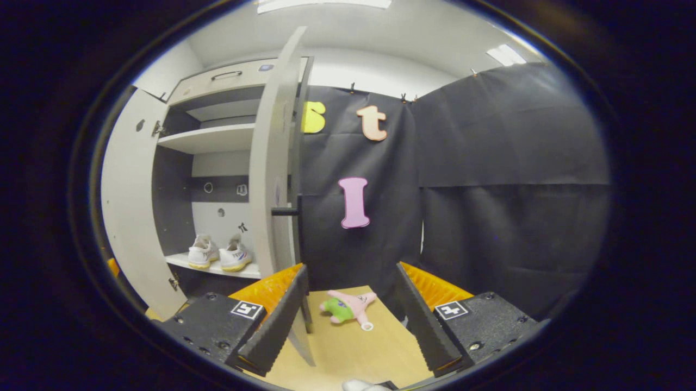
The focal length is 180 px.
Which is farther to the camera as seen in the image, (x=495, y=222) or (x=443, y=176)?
(x=443, y=176)

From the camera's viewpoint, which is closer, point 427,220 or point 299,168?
point 299,168

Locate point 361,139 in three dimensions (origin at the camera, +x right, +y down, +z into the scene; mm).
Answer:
(73, -388, 929)

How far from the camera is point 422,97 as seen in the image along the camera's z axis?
0.816 meters

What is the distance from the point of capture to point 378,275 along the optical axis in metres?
1.015

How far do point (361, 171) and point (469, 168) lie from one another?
0.564m

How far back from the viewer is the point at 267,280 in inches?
4.21

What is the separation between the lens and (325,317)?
59.4 cm

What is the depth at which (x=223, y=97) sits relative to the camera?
13.46 inches

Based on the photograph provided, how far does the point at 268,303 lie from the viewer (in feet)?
0.255

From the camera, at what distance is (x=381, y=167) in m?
0.948

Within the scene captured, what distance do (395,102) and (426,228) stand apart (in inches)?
36.84

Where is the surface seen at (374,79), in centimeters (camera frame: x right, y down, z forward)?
(17.7, -93.1, 91.0)

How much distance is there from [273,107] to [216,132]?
0.378 meters

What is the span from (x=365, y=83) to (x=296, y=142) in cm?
94.0

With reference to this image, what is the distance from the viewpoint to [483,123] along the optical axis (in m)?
0.505
